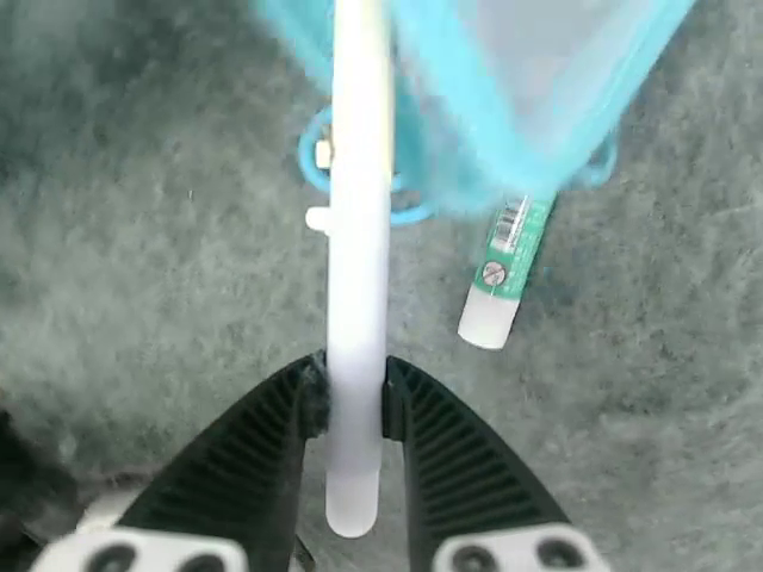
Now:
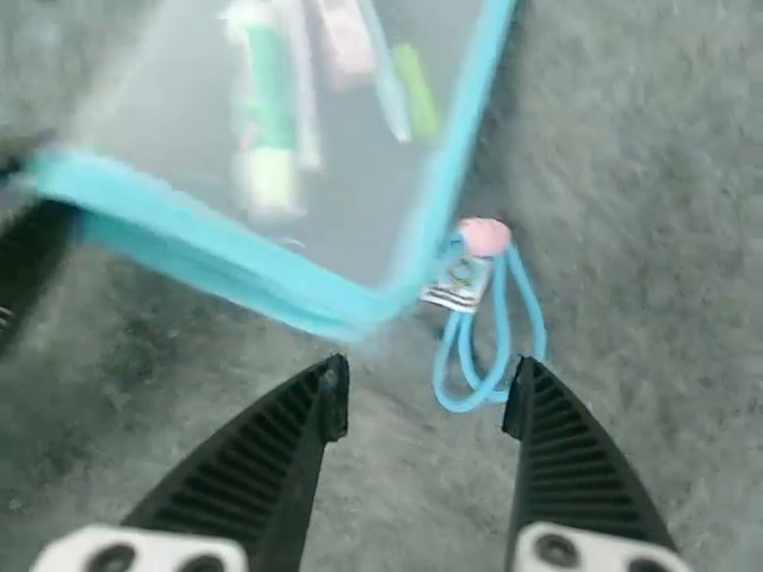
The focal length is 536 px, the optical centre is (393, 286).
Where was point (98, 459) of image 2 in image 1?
[54, 169]
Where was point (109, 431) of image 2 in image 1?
[73, 137]
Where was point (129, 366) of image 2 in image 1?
[112, 53]
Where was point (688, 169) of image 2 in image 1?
out of view
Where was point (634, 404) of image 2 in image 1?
[718, 276]
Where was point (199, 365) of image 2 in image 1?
[206, 78]
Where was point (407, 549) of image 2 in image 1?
hidden
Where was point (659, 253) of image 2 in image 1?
out of view
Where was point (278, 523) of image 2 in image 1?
on the gripper
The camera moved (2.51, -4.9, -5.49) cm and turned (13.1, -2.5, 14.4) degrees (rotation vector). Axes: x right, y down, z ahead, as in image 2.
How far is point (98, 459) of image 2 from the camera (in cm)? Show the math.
Same point in image 1: (54, 169)
Lens distortion: small
With the camera's turn undone = (54, 169) rotated by (-13.1, 2.5, -14.4) degrees = (85, 375)
Shift in y = 375 - 459 = -84 px
Pixels from centre = 375 - 286 = 89 px
Depth = (focal length · move down - pixels from centre · move ahead) / shift = (536 · (-4.9) - 89 · (-5.49)) / (-84) = (-2626.4 - (-488.61)) / (-84) = -2137.79 / (-84) = 25.4 cm
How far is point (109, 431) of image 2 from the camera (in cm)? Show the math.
Same point in image 1: (73, 137)
Lens distortion: small
With the camera's turn undone = (73, 137) rotated by (-13.1, 2.5, -14.4) degrees = (99, 341)
Shift in y = 341 - 431 = -90 px
Pixels from centre = 341 - 286 = 55 px
Depth = (focal length · move down - pixels from centre · move ahead) / shift = (536 · (-4.9) - 55 · (-5.49)) / (-90) = (-2626.4 - (-301.95)) / (-90) = -2324.45 / (-90) = 25.8 cm
